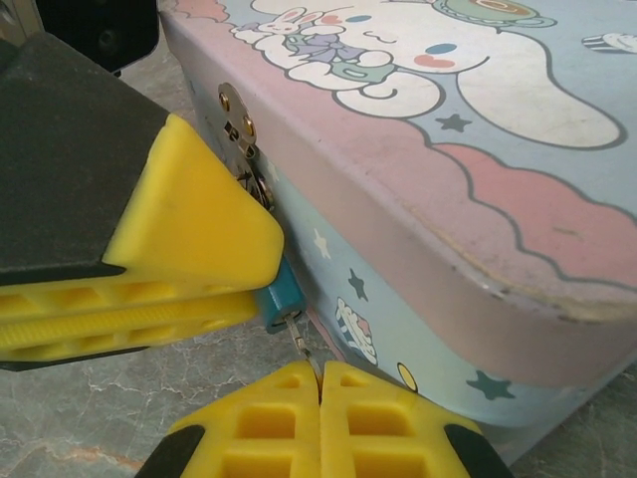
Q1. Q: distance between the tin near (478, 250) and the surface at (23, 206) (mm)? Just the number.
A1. 70

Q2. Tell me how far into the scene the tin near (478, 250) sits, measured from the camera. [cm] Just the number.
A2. 4.8

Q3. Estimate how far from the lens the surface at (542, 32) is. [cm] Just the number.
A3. 8.3

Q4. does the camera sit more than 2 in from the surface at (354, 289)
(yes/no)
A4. Yes

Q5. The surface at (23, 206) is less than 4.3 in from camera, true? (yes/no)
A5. Yes

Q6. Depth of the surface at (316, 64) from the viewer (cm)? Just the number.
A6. 8.7

